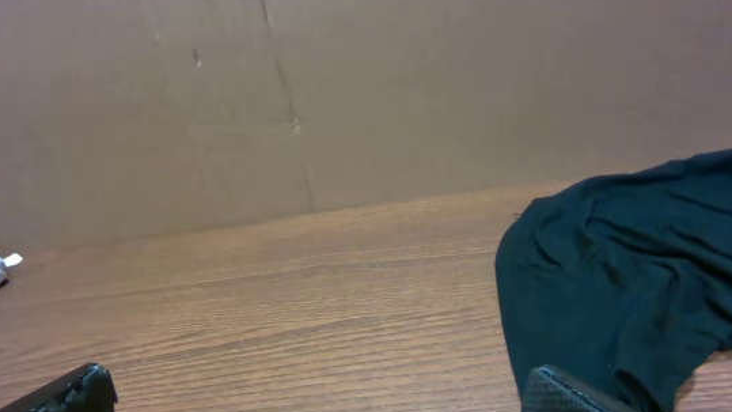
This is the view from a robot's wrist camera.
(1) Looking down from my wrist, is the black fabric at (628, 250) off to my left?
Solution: No.
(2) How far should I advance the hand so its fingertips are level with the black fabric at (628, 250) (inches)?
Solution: 11.3 inches.
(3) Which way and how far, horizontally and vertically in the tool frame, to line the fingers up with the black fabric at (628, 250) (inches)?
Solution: Right by 11.2 inches, down by 4.6 inches.
